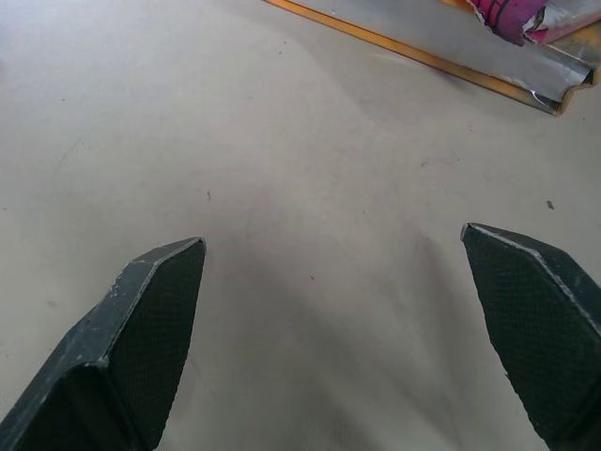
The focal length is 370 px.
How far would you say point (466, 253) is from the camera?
0.385 feet

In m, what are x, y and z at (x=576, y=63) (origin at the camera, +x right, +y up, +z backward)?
(0.107, 0.063, -0.141)

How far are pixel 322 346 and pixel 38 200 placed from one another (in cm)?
11.0

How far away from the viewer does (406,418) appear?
94 mm

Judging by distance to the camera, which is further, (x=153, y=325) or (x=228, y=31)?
(x=228, y=31)

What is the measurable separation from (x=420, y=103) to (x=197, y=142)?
0.09 m

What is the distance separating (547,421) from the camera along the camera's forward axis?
6.7 cm

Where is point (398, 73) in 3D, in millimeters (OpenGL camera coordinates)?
(44, 69, -165)

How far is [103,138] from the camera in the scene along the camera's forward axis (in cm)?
14.4

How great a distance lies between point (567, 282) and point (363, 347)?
0.176 feet

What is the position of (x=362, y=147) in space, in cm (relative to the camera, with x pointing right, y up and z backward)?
(2.4, 3.0, -14.2)

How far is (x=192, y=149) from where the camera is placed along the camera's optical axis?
141mm

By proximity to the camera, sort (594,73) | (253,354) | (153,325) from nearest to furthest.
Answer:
(153,325) < (253,354) < (594,73)

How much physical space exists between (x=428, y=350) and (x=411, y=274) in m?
0.02

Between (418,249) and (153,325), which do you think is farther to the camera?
(418,249)

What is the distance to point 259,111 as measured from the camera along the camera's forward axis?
0.498ft

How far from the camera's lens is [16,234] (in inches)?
4.81

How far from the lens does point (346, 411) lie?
96mm

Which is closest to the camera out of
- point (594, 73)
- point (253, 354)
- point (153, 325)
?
point (153, 325)

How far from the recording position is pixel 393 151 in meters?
0.14

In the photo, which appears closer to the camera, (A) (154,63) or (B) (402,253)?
(B) (402,253)

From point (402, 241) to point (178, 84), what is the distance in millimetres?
116

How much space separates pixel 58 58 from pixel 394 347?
0.19m
